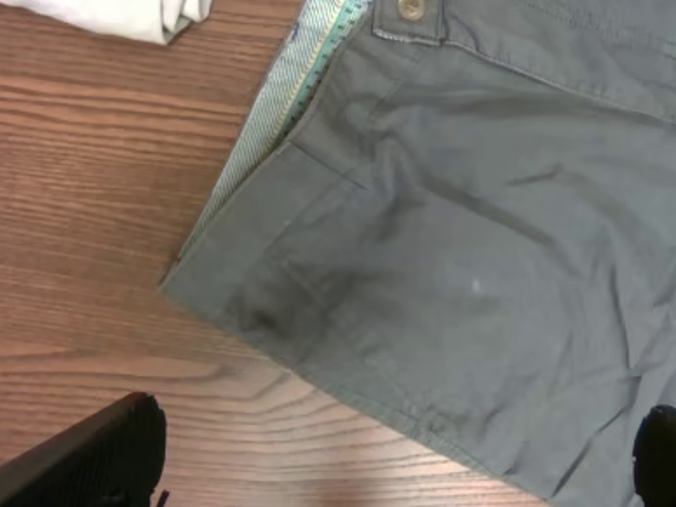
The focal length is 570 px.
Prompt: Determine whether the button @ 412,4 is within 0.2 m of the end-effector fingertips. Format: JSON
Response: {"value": false}

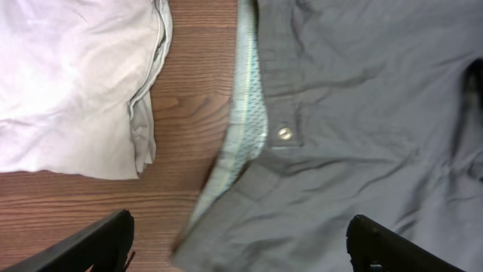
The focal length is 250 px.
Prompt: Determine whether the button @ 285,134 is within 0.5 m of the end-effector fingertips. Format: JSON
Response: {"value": true}

